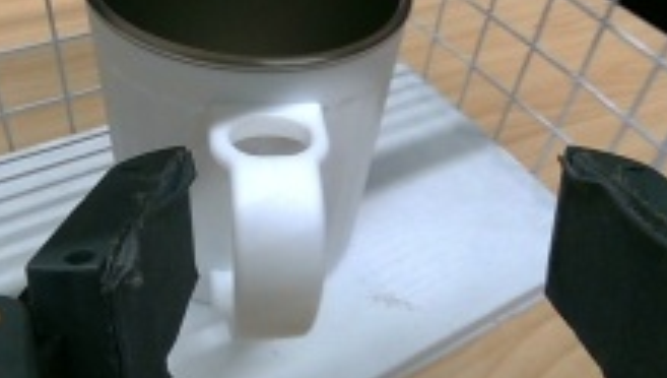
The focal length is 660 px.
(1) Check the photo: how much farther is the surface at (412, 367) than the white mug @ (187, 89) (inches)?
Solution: 2.7 inches
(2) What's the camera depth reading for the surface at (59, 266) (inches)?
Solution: 2.9 inches
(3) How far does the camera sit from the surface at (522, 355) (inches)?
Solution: 9.5 inches
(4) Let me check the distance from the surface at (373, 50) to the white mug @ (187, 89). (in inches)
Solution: 1.8 inches
